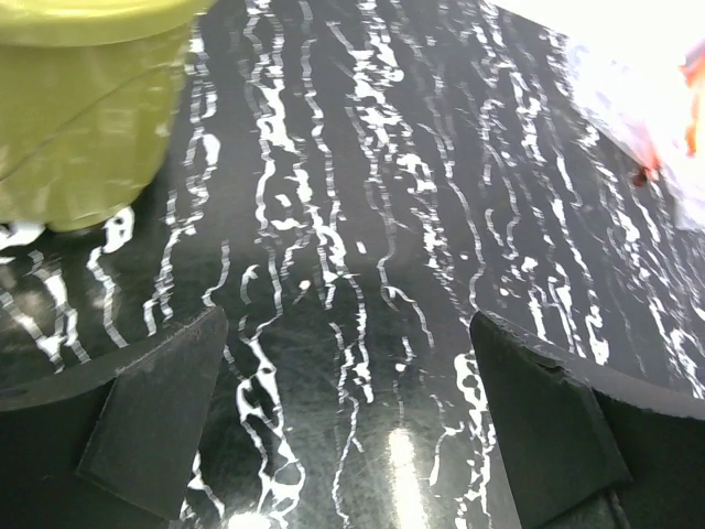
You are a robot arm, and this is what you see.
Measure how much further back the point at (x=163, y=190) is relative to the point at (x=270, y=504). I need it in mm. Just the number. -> 47
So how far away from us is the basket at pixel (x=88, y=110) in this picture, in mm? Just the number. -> 164
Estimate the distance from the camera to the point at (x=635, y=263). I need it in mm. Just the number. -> 500
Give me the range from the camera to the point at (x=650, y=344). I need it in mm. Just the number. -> 451
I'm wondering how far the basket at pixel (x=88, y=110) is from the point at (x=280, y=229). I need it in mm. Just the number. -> 159
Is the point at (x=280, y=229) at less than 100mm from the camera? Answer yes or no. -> no
